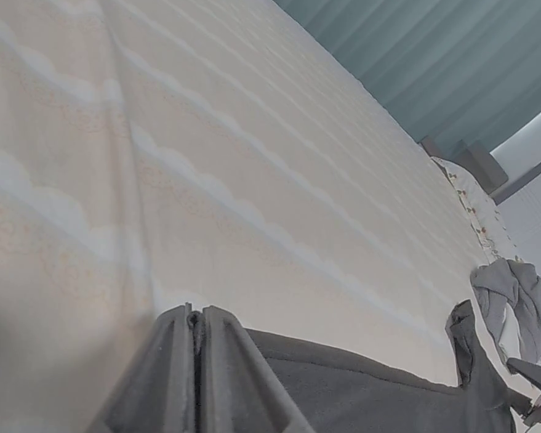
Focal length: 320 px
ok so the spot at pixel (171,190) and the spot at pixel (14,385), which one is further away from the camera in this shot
the spot at pixel (171,190)

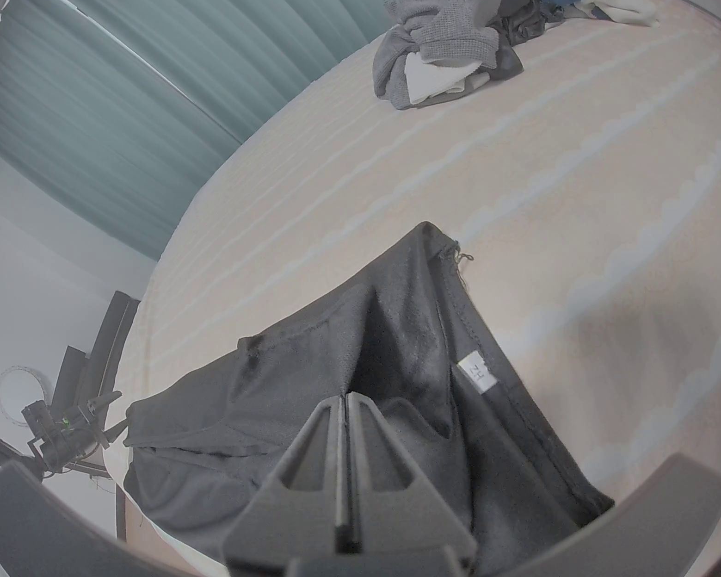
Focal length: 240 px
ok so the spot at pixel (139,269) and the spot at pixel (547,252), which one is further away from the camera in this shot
the spot at pixel (139,269)

